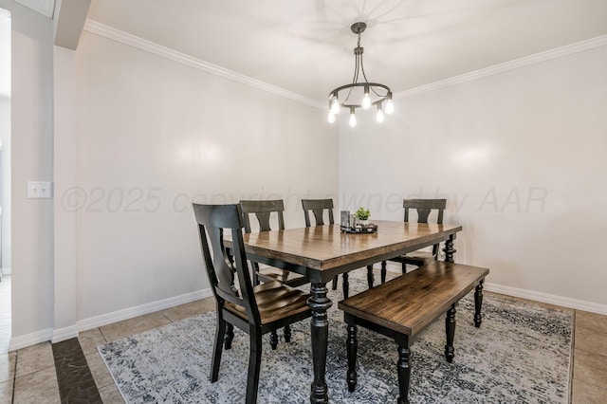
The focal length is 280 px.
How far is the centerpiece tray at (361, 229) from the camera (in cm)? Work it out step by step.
Edges: (340, 230), (377, 228)
Physical size: about 29.8 cm
Size in the image = sqrt((377 - 340)^2 + (230 - 228)^2) = 37 px
Distance = focal length * physical size / size in the image = 280 * 29.8 / 37 = 225.5 cm
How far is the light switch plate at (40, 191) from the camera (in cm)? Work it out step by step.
Edges: (26, 189), (52, 189)
Physical size: about 18.9 cm
Size in the image = 52 - 26 = 26 px
Distance = focal length * physical size / size in the image = 280 * 18.9 / 26 = 203.5 cm
